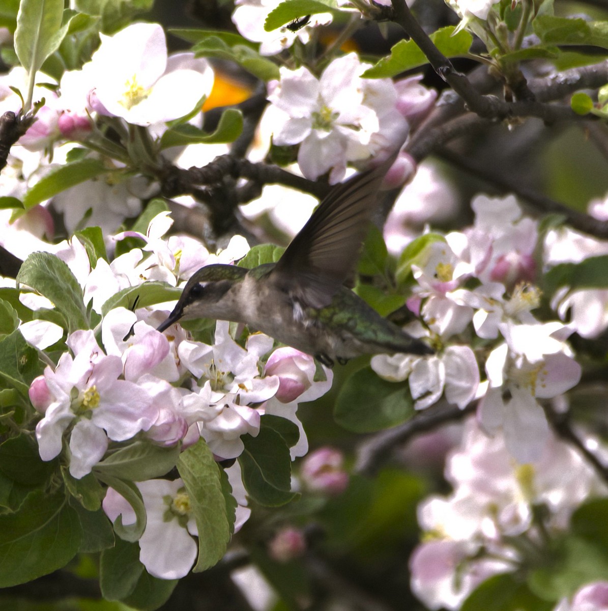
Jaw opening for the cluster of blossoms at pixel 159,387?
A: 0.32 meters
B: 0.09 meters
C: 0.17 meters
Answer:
B
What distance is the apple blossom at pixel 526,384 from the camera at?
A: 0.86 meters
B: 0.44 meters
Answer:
B
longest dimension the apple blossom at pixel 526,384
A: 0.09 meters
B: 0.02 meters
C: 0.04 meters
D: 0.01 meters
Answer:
C
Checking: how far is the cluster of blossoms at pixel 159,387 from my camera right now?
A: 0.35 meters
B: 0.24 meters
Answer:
A
